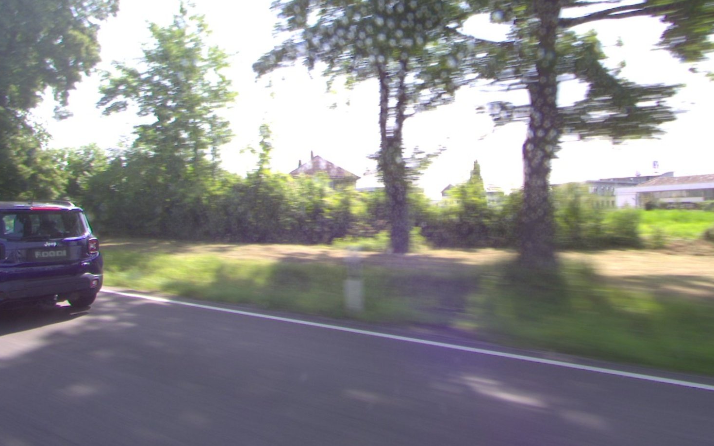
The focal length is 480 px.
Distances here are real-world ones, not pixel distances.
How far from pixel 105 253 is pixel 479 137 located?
22.0 ft

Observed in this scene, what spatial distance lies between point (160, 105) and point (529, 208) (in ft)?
58.8

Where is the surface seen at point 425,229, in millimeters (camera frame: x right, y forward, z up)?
(2950, 20294, -270)

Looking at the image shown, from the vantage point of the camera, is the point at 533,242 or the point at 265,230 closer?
the point at 533,242

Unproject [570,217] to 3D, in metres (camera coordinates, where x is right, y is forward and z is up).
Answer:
(8.65, 19.02, 0.24)

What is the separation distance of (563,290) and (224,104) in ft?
50.6

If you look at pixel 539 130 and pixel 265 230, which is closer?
pixel 539 130

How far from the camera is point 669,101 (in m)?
7.99

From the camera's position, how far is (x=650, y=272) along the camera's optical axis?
1081 centimetres

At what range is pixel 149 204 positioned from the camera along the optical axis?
22.4m

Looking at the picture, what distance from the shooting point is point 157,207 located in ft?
74.1

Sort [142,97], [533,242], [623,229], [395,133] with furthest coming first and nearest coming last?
[142,97] > [623,229] > [395,133] > [533,242]

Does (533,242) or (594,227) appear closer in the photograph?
(533,242)

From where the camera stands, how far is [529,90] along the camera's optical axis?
856 centimetres

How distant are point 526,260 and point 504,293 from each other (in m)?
0.90

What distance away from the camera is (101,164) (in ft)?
77.4

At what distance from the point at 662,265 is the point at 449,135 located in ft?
24.2

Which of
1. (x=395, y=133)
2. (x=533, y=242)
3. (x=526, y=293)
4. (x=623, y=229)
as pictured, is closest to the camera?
(x=526, y=293)

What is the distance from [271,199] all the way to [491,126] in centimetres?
1444

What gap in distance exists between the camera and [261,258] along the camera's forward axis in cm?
1259

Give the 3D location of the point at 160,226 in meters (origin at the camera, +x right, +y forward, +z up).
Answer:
(-8.86, 21.89, -0.13)

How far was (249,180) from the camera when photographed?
70.3 feet

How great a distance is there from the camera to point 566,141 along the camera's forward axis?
797cm
